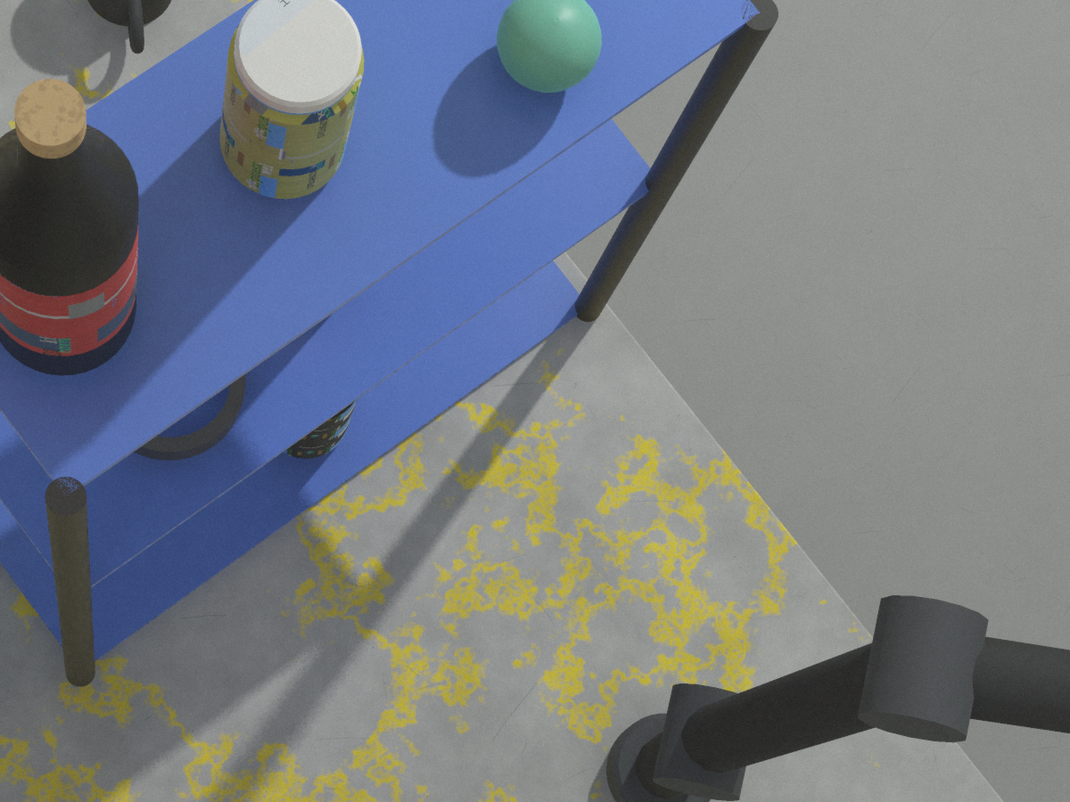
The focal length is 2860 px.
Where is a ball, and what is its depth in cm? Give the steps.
Position in the image: (548, 43)
Endpoints: (497, 46), (600, 46)
Size in the image = 600 - 497 = 103 px
True size ≈ 5.5 cm
Distance = focal length * true size / size in the image = 2860 * 5.5 / 103 = 152.7 cm
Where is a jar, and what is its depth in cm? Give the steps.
Position in the image: (290, 95)
Endpoints: (224, 91), (355, 104)
Size in the image = sqrt((355 - 224)^2 + (104 - 91)^2) = 132 px
True size ≈ 6.7 cm
Distance = focal length * true size / size in the image = 2860 * 6.7 / 132 = 145.2 cm
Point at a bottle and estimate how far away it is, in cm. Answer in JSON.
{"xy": [65, 235], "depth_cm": 129.1}
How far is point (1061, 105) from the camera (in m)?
2.952
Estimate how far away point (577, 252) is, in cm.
283.9
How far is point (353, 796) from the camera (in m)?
2.067
